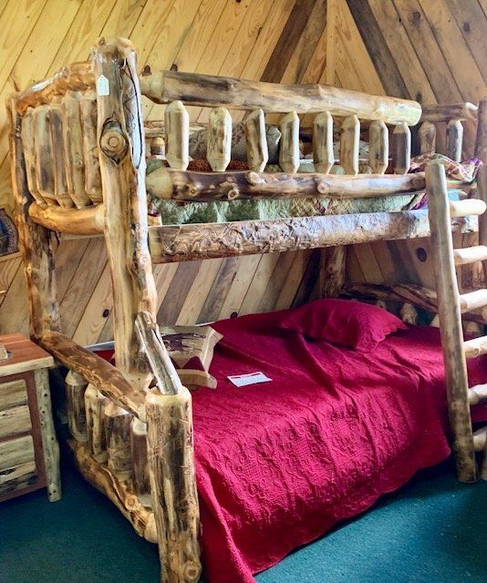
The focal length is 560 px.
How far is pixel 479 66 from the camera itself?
2.51 meters

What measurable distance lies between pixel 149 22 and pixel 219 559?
2236mm

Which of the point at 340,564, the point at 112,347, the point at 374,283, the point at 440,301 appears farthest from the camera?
the point at 374,283

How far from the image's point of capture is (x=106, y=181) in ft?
4.83

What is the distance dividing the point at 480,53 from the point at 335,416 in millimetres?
1781

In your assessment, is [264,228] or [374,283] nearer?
[264,228]

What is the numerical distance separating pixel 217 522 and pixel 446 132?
1976 mm

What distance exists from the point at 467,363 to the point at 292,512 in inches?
42.0

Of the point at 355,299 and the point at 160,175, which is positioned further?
the point at 355,299

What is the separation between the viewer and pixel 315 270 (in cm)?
338

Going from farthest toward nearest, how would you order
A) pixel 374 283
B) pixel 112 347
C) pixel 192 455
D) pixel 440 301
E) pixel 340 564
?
pixel 374 283 > pixel 112 347 > pixel 440 301 > pixel 340 564 > pixel 192 455

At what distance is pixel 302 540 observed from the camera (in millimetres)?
1748

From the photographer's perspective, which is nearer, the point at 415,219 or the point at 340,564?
the point at 340,564

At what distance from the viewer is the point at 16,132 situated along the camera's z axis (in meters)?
2.03

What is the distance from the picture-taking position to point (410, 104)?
81.9 inches

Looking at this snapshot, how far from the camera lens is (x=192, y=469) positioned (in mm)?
1406

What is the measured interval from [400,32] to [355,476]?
7.14 feet

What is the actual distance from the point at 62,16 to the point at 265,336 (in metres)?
1.64

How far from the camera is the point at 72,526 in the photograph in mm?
1878

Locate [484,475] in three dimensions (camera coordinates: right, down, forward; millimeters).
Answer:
(915, 697, 2107)

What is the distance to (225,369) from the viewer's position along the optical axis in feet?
7.29

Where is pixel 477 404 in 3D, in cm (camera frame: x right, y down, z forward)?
(93, 45, 221)

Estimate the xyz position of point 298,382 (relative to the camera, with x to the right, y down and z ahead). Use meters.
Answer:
(0.21, 0.34, 2.08)
